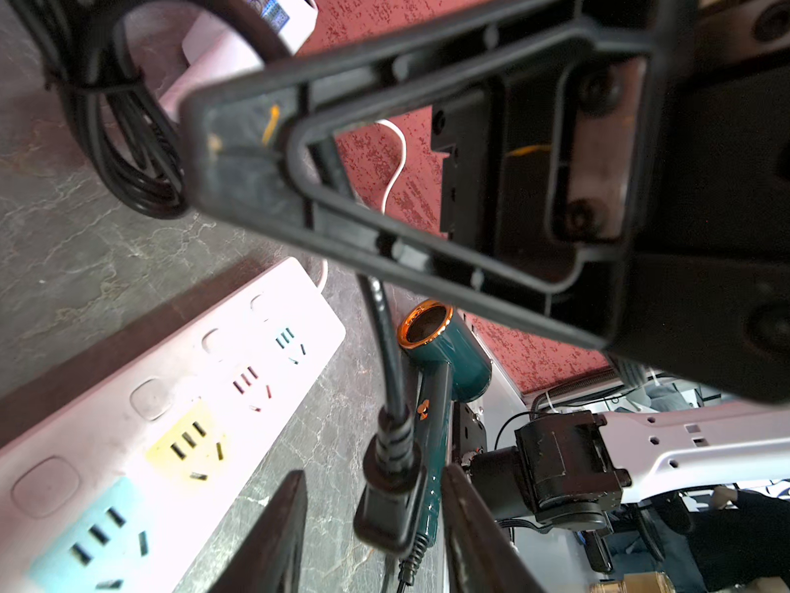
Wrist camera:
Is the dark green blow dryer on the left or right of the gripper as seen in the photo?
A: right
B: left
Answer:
A
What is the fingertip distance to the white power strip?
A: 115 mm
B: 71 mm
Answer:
A
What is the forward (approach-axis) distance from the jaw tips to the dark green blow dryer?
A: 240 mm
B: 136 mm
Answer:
A
